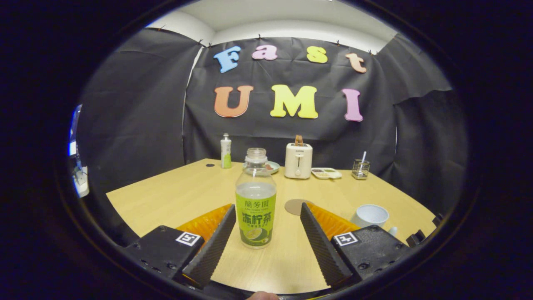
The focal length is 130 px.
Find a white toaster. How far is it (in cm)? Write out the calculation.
Position in the image: (298, 153)
Edges: (285, 159), (311, 161)
Size in the image = sqrt((311 - 285)^2 + (161 - 159)^2) = 26 px
Real size ≈ 11.9 cm
Distance = focal length * real size / size in the image = 130 * 11.9 / 26 = 59.5 cm
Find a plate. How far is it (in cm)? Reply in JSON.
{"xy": [272, 165], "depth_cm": 73.8}
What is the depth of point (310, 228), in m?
0.099
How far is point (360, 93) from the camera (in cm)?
77.1
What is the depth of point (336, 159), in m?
0.855
